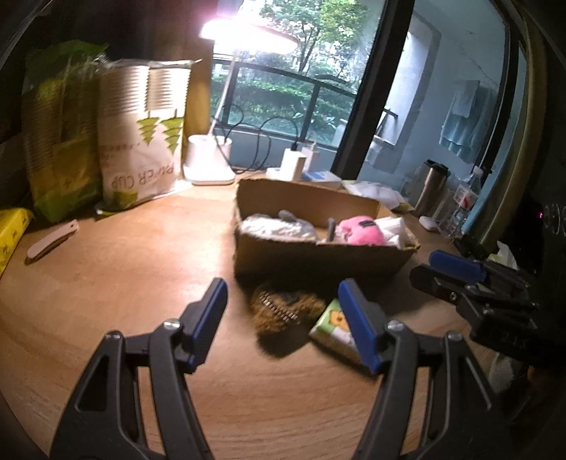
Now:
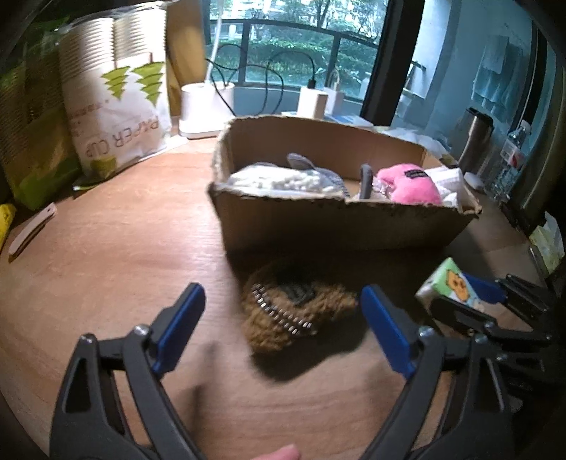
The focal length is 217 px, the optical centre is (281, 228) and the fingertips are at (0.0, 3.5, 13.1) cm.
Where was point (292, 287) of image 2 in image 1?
[284, 294]
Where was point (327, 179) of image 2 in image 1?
[304, 228]
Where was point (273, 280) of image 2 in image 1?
[273, 289]
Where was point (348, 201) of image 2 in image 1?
[318, 243]
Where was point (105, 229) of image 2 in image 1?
[133, 251]
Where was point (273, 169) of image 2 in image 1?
[270, 220]
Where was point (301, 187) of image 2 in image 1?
[289, 233]
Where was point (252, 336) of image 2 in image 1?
[260, 324]
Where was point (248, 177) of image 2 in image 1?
[255, 225]
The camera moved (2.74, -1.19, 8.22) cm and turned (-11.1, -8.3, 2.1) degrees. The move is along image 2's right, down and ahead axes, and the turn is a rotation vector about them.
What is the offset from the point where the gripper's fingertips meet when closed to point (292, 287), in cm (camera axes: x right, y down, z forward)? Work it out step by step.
In image 1: (284, 294)
Lens distortion: small
Corrected for the turn = (284, 294) rotated by (11.1, 8.3, -2.1) degrees = (317, 250)
Disparity in y = 250 − 287 = -37 px
Pixels from centre = 250 − 228 = 22 px
Depth = (focal length × move down − pixels from centre × move ahead) / disparity = (217 × (-1.19) − 22 × 8.22) / (-37) = (-258.23 − 180.84) / (-37) = -439.07 / (-37) = 11.9 cm
Right of the camera = (x − centre x) × depth / focal length = (292 − 281) × 11.9 / 217 = 0.6 cm
Down from the camera = (y − centre y) × depth / focal length = (287 − 228) × 11.9 / 217 = 3.2 cm
Offset = (right, down, depth) − fingertips = (0.6, 3.2, 11.9) − (0.0, 3.5, 13.1) = (0.6, -0.3, -1.2) cm
Between the fingers? yes
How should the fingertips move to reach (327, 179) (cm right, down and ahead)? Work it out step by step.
In image 1: (304, 228)
Lens distortion: too large to triangulate
Estimated depth ≈ 14.9 cm
Right of the camera ≈ 3.3 cm
Down from the camera ≈ -3.5 cm
Offset = (right, down, depth) − fingertips = (3.3, -3.5, 14.9) − (0.0, 3.5, 13.1) = (3.3, -7.0, 1.8) cm
Between the fingers? no
